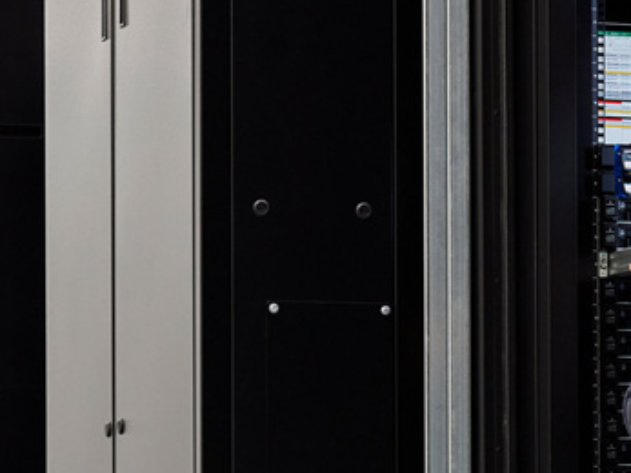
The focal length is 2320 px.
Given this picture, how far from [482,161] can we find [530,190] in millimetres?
128

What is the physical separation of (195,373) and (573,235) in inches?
30.0

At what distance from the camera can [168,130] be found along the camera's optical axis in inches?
183

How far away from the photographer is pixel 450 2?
448 centimetres

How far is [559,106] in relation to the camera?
14.2ft

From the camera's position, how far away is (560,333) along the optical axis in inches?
170

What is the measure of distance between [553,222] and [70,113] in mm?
1550

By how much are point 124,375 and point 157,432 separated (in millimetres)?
292

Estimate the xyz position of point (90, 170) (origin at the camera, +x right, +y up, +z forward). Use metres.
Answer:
(-0.51, 0.15, 5.29)

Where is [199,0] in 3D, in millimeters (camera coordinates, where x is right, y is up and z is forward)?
(-221, 449, 4458)

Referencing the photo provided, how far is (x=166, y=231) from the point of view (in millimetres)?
4676

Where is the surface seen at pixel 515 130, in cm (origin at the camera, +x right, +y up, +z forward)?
(38, 20, 442)

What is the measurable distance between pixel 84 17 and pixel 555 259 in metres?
1.50

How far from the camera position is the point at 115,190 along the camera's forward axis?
16.6 ft

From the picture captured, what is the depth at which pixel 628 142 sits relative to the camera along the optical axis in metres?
4.45

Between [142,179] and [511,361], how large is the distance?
0.93 m

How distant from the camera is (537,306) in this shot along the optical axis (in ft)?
14.2

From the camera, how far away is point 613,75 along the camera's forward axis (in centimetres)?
448
